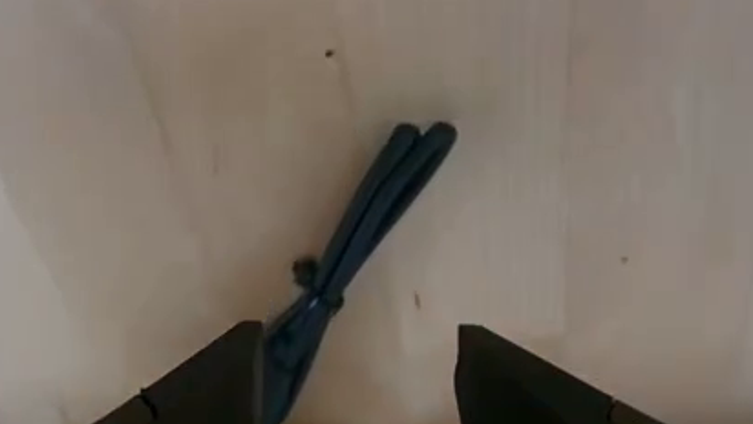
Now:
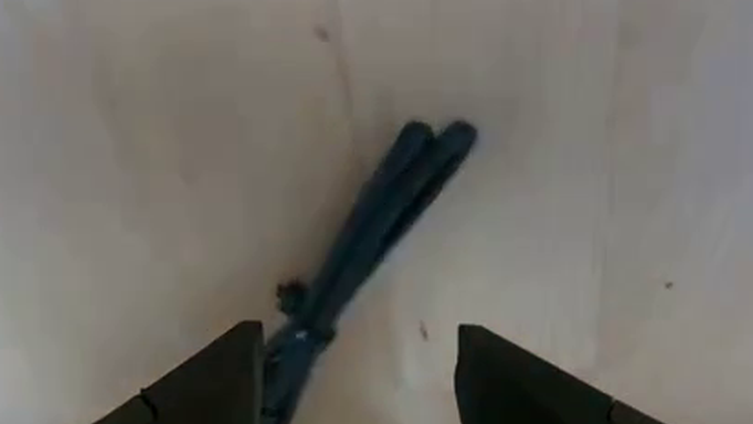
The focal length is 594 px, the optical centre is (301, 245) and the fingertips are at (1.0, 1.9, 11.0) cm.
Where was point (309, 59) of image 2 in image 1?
[318, 70]
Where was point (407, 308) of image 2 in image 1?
[403, 280]
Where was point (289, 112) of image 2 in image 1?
[301, 113]
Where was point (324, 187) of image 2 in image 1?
[330, 177]
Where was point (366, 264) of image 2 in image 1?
[366, 242]
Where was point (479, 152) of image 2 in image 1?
[458, 149]
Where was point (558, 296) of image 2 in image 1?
[531, 271]
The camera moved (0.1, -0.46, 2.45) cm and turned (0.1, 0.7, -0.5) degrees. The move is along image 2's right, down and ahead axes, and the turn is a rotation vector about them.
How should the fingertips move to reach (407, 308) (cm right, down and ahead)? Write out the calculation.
Match in image 1: (403, 280)
Lens distortion: small
With the camera's turn undone = (403, 280) rotated by (-0.1, -0.7, 0.5) degrees = (395, 282)
Disparity in y = 282 - 308 = -26 px
Pixels from centre = 282 - 245 = 37 px
Depth = (focal length · move down - pixels from centre · move ahead) / disparity = (594 · (-0.46) - 37 · 2.45) / (-26) = (-273.24 - 90.65) / (-26) = -363.89 / (-26) = 14.0 cm
Right of the camera = (x - centre x) · depth / focal length = (407 - 301) · 14.0 / 594 = 2.5 cm
Down from the camera = (y - centre y) · depth / focal length = (308 - 245) · 14.0 / 594 = 1.5 cm
Offset = (right, down, depth) - fingertips = (2.5, 1.5, 14.0) - (1.0, 1.9, 11.0) = (1.5, -0.4, 3.0) cm
Would closing now pinch that exact spot? no
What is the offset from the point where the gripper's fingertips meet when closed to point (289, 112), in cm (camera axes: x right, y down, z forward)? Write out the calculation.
Match in image 1: (301, 113)
Lens distortion: small
With the camera's turn undone = (301, 113) rotated by (-0.1, -0.7, 0.5) degrees = (295, 114)
Disparity in x = 295 - 289 = 6 px, too small to triangulate
Estimated depth ≈ 12.0 cm
Right of the camera = (x - centre x) · depth / focal length = (289 - 301) · 12.0 / 594 = -0.2 cm
Down from the camera = (y - centre y) · depth / focal length = (112 - 245) · 12.0 / 594 = -2.7 cm
Offset = (right, down, depth) - fingertips = (-0.2, -2.7, 12.0) - (1.0, 1.9, 11.0) = (-1.2, -4.6, 1.0) cm
Would closing now pinch that exact spot? no
